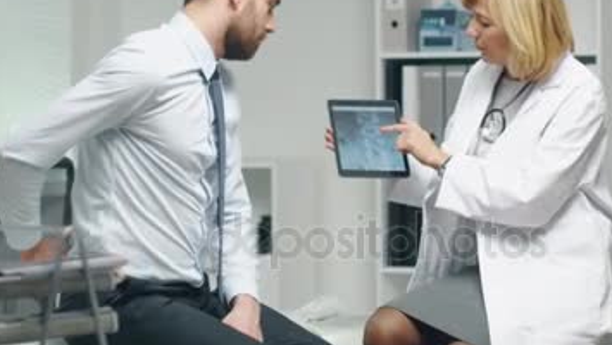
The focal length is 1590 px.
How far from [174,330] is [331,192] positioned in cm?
261

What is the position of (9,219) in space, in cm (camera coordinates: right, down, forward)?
(-62, 10, 337)

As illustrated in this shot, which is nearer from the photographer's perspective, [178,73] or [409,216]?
[178,73]

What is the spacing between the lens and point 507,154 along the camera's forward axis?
3625 millimetres

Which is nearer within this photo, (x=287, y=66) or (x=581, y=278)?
(x=581, y=278)

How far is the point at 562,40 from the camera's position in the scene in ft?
11.9

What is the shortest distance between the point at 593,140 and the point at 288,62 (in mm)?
2498

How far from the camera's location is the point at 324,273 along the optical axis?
5944 mm

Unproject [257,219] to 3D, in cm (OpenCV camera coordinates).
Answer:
(-18, 17, 584)

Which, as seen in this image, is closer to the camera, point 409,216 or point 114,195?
point 114,195

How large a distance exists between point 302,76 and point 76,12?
0.88 meters

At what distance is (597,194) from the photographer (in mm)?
3622

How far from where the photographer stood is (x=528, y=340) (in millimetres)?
3509

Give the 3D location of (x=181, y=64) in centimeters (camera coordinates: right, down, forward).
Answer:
(-27, -24, 348)

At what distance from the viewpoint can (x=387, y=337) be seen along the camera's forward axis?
3619mm

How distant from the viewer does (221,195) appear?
3.62 m

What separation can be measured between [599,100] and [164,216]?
1.03 meters

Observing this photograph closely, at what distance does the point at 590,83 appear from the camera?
142 inches

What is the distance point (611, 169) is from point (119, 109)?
2.44m

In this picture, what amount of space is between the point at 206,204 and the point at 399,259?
6.86 ft

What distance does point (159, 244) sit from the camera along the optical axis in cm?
344
